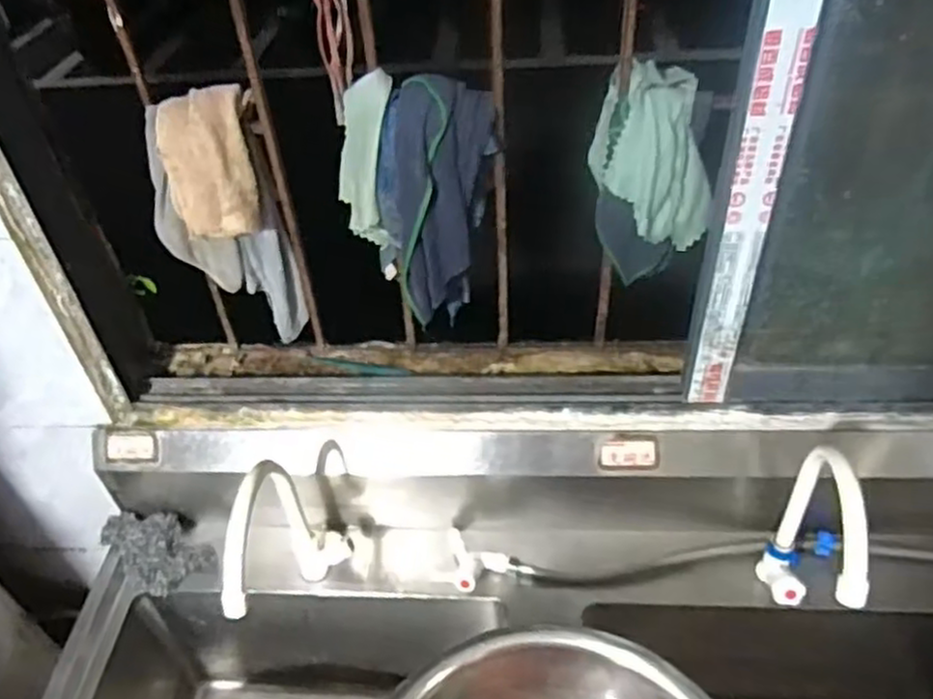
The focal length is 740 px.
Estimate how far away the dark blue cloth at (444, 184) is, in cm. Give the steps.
Edges: (461, 81), (418, 323)
Actual size ≈ 28.0 cm
Apparent size = √((461 - 418)² + (323 - 81)²) = 246 px
Depth = focal length · actual size / apparent size = 740 · 28.0 / 246 = 84.2 cm
